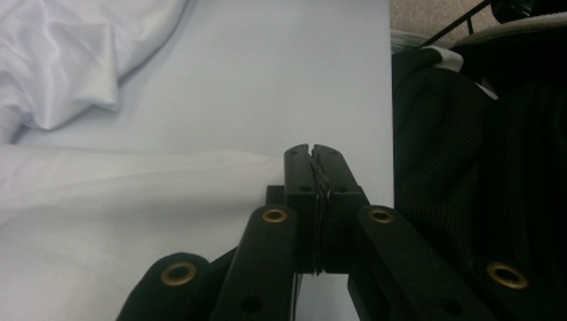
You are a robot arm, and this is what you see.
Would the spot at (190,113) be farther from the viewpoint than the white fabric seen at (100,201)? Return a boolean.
true
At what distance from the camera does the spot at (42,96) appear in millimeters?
139 mm
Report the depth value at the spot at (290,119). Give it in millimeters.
160 mm
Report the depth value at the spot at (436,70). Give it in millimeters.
247 mm
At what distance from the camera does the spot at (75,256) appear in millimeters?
118 mm
